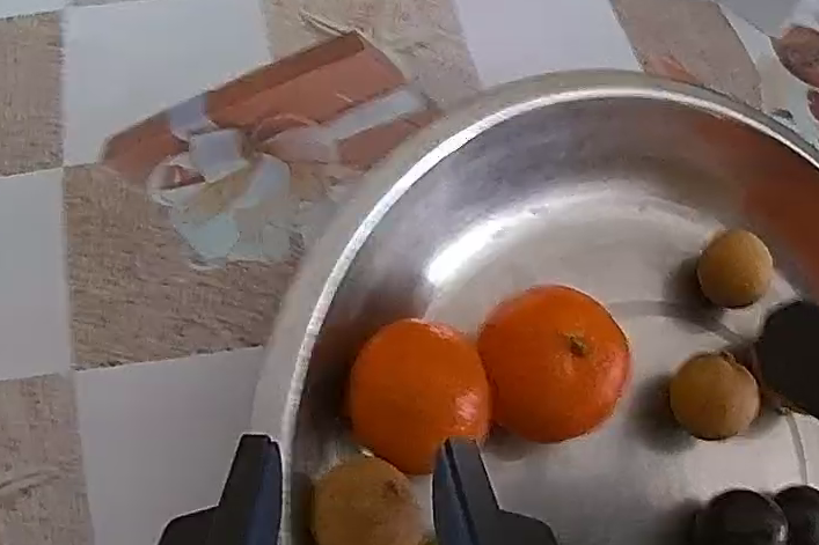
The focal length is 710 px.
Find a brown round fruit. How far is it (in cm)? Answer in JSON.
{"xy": [366, 516], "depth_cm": 14.3}
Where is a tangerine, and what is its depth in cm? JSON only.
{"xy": [553, 350], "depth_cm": 16.0}
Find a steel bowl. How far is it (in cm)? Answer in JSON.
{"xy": [598, 182], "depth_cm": 20.9}
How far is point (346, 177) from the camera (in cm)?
20.6
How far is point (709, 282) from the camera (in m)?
0.200
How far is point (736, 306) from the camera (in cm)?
19.8
